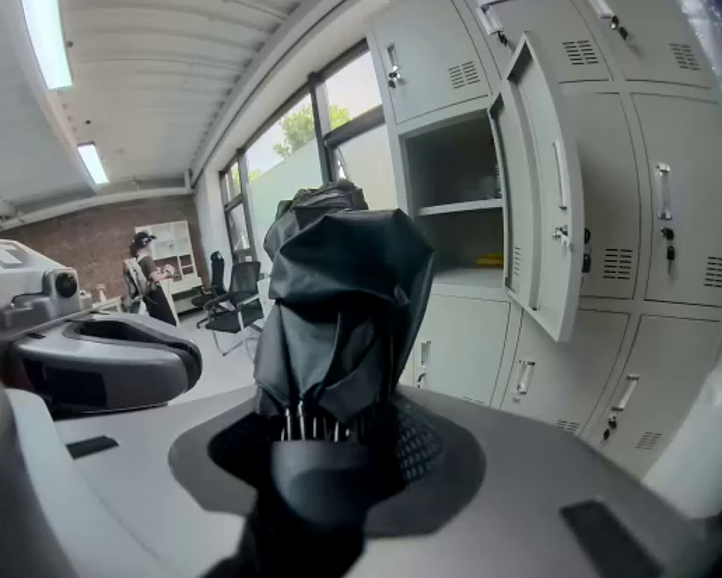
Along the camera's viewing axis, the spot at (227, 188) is 2962 millimeters out.
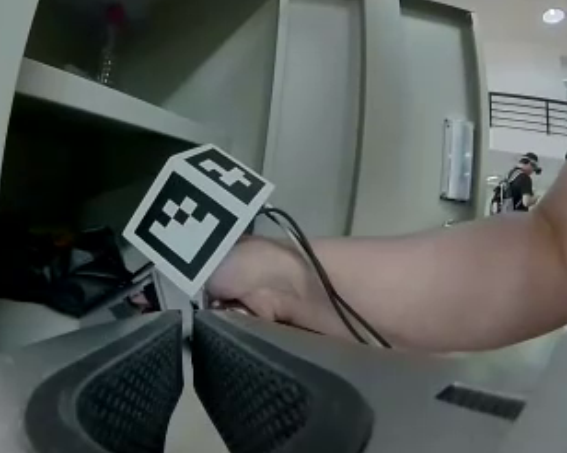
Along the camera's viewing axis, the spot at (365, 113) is 290 millimeters out.
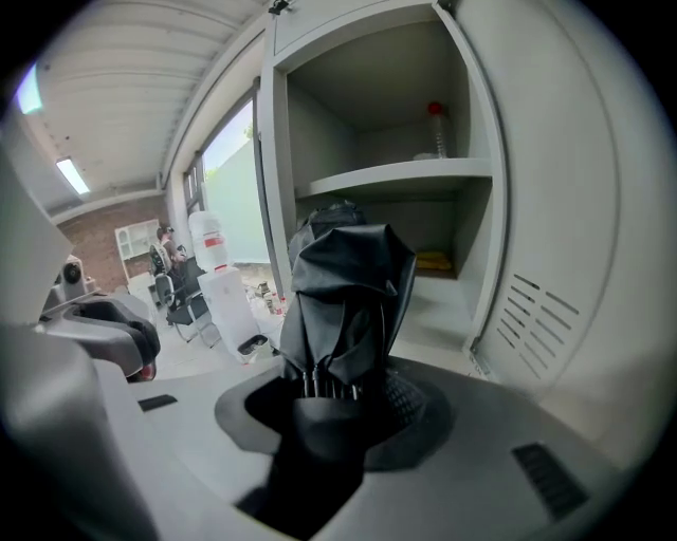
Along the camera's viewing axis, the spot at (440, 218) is 432 millimeters out.
